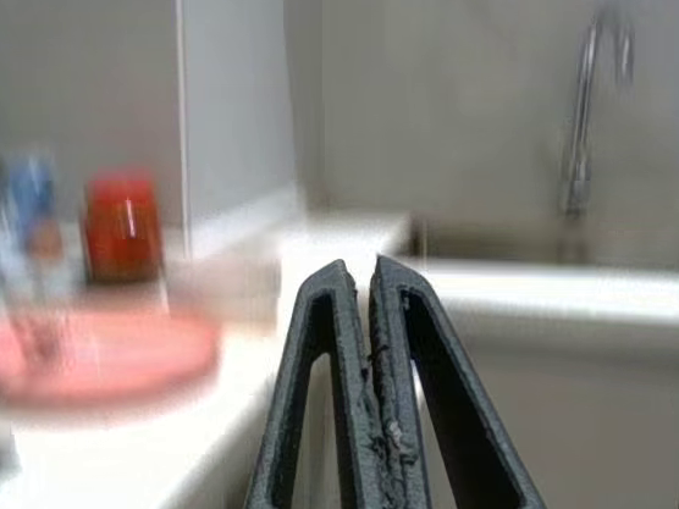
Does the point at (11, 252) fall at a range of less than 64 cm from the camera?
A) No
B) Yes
A
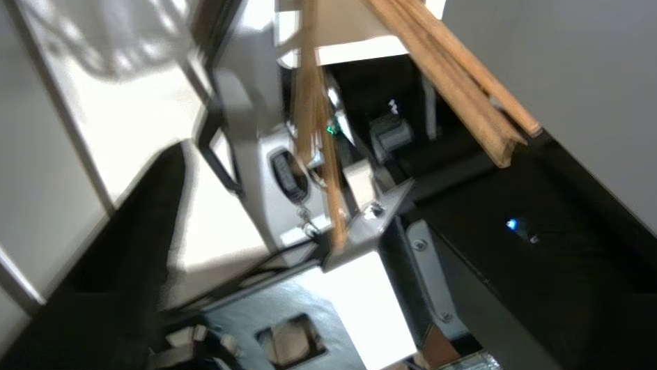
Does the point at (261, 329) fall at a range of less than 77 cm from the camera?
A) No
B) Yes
B
